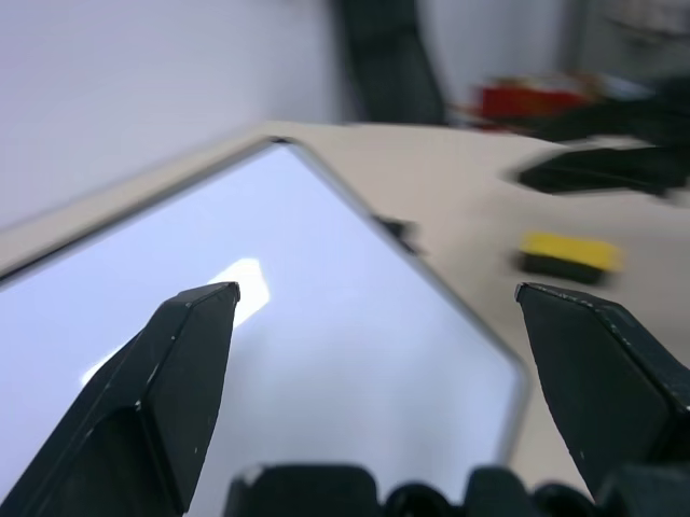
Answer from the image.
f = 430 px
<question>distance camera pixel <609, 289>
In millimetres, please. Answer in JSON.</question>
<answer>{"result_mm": 340}</answer>
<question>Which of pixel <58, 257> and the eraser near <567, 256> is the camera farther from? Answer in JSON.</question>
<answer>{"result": "eraser near <567, 256>"}</answer>
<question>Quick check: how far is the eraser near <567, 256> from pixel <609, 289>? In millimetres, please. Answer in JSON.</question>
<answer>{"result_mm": 41}</answer>
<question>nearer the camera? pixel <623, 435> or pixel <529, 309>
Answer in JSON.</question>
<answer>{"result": "pixel <623, 435>"}</answer>
